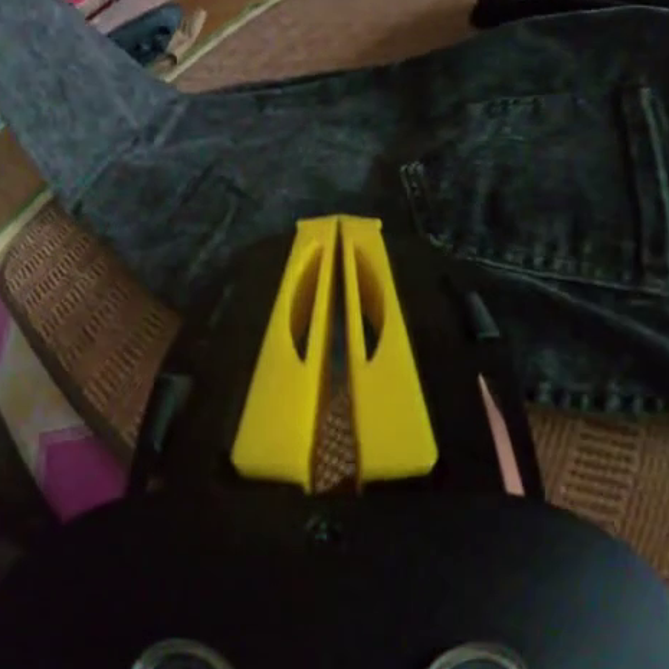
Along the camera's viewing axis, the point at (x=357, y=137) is 15.6 inches out.
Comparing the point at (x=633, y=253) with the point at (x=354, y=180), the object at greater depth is the point at (x=354, y=180).
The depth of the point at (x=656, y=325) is 8.3 inches.
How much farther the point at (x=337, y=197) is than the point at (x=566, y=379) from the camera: 4.4 inches.
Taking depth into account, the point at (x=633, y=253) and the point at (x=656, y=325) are 2.1 inches apart.
